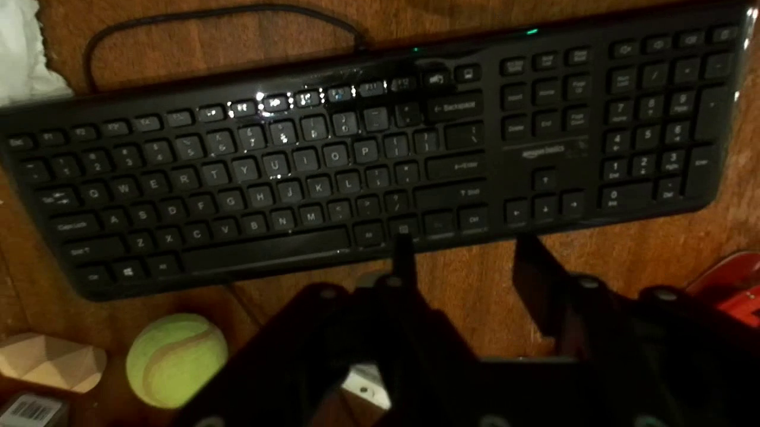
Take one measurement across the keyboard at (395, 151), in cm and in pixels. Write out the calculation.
Physical span ≈ 44.4 cm
Opposite edges: (26, 208), (735, 100)
Apparent span = sqrt((735 - 26)^2 + (208 - 100)^2) = 717 px
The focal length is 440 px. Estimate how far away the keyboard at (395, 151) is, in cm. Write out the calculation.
Depth = focal length * physical span / apparent span = 440 * 44.4 / 717 = 27.2 cm
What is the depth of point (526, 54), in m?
0.251
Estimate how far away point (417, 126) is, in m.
0.265
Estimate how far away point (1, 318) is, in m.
0.324
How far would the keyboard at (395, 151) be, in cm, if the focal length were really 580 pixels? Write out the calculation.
Depth = focal length * physical span / apparent span = 580 * 44.4 / 717 = 35.9 cm
